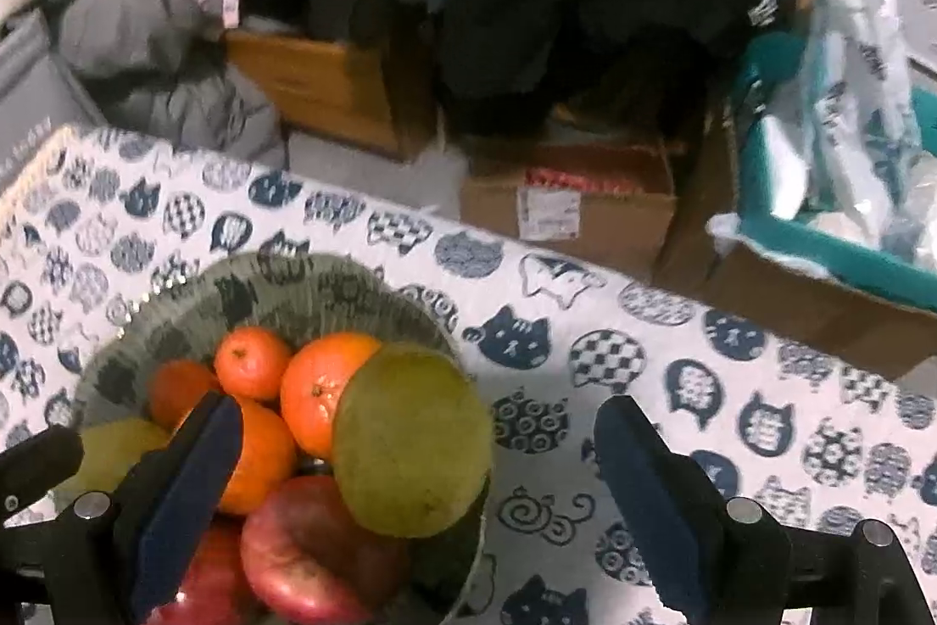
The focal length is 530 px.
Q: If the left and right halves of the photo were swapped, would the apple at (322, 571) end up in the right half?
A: Yes.
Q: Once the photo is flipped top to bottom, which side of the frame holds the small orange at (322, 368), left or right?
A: Left.
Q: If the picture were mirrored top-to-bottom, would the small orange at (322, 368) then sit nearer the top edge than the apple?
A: No.
